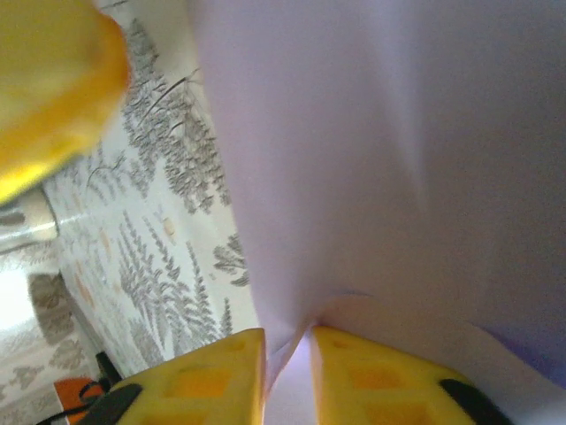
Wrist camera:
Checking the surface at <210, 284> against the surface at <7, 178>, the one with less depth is the surface at <7, 178>.
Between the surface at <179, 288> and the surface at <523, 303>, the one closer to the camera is the surface at <523, 303>.
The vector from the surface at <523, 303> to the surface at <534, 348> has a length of 0.8 cm.
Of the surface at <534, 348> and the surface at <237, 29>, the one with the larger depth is the surface at <237, 29>.
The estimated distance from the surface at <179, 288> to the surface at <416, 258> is 12.6 cm.
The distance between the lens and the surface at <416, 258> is 6.4 cm.
